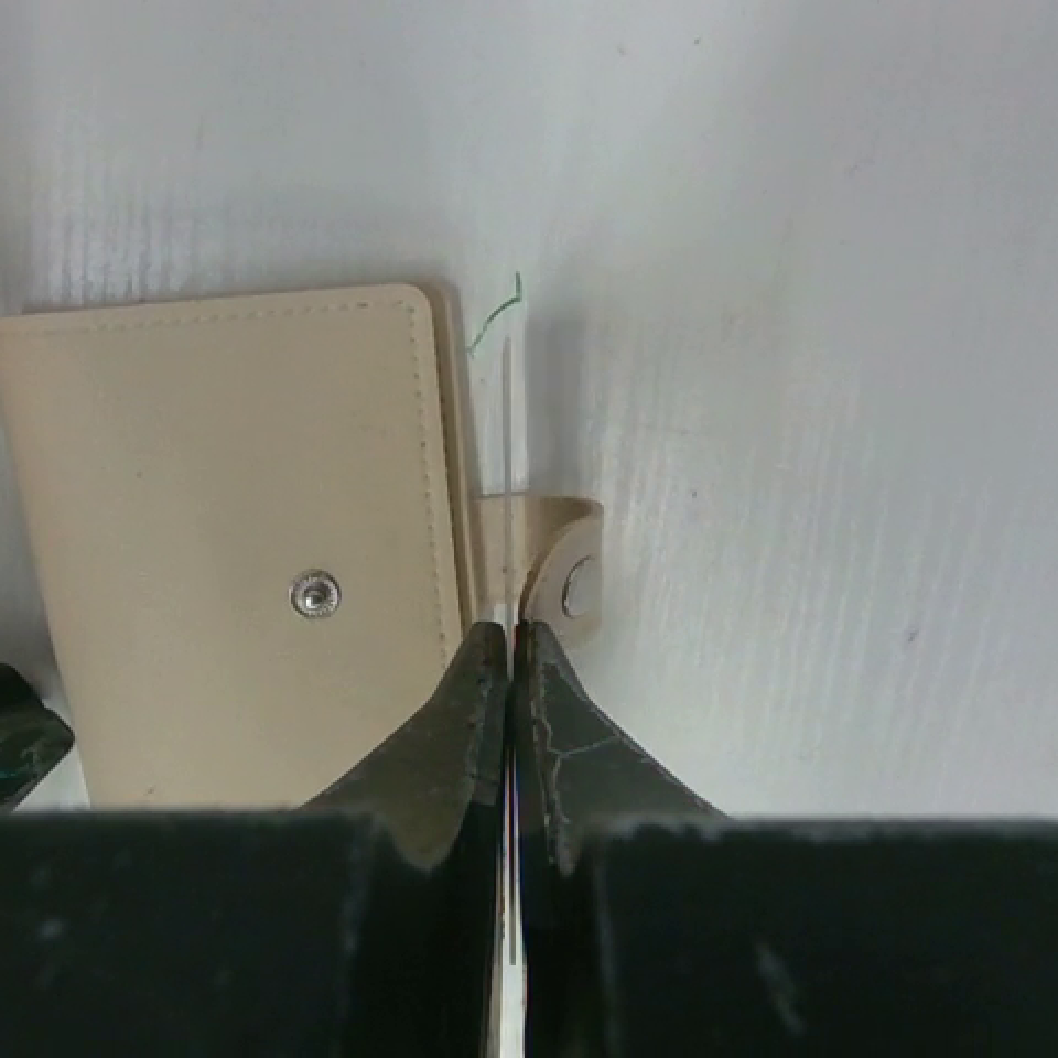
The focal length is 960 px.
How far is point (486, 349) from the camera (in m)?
0.17
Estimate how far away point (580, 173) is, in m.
0.16
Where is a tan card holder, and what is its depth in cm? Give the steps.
Pixel: (267, 549)
Edge pixels: (39, 573), (598, 511)
Span in pixels = sqrt((598 - 39)^2 + (573 - 511)^2) = 562 px
Physical span ≈ 10.2 cm
Depth = focal length * physical span / span in pixels = 960 * 10.2 / 562 = 17.4 cm
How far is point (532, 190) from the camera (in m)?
0.17
